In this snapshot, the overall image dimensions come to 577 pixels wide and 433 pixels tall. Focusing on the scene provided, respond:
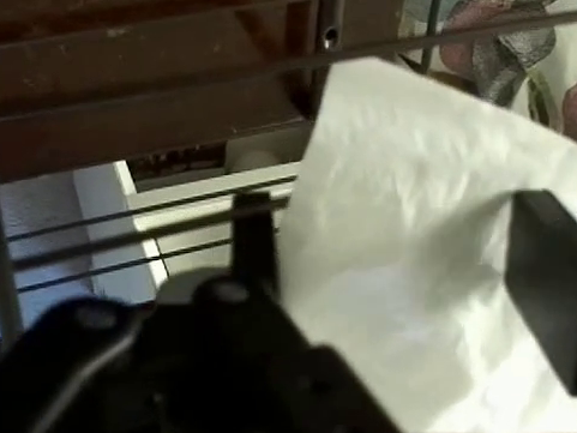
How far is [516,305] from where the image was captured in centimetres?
17.0

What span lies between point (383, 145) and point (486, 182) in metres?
0.021

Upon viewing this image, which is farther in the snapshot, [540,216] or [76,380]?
[540,216]

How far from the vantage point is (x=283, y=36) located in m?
0.518

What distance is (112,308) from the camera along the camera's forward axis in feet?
0.391

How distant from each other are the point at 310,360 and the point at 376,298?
0.190 feet

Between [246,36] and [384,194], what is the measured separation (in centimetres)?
37.4

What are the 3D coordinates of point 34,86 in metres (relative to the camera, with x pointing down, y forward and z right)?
(-0.073, 0.482, -0.143)

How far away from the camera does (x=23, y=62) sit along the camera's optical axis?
47.1 cm

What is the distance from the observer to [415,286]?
162 mm

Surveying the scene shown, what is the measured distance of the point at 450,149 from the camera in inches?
6.15

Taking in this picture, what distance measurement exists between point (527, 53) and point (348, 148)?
3.408 ft

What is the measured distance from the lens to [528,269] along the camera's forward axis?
6.34 inches

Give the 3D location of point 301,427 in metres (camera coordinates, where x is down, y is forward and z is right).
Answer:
(0.021, 0.092, 0.001)

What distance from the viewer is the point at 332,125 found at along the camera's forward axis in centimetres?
14.9

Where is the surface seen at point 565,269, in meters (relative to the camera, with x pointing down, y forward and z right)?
(0.008, 0.145, 0.044)

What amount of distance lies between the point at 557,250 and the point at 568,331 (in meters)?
0.013

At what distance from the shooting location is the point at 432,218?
0.521 feet
